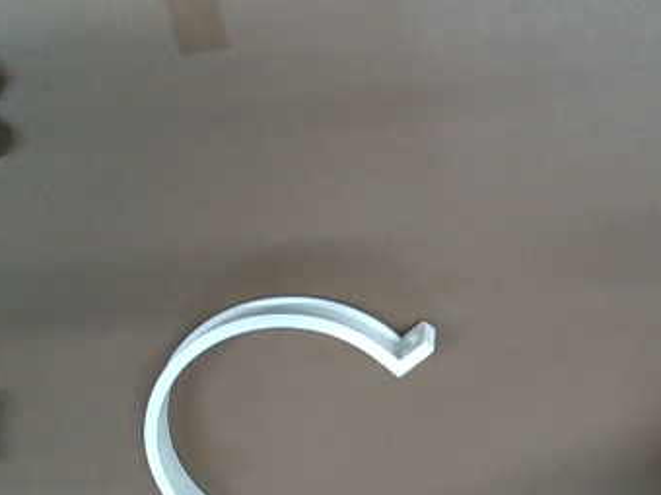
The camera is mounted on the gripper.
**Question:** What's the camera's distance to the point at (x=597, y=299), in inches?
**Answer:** Close to 15.4 inches.

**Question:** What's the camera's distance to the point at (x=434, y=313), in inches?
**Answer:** Close to 15.7 inches.

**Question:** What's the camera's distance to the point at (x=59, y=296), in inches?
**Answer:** Close to 15.9 inches.

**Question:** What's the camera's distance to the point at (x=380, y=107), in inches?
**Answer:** Close to 14.3 inches.

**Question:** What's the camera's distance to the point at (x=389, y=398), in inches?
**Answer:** Close to 16.4 inches.

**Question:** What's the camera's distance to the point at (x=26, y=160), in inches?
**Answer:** Close to 15.0 inches.

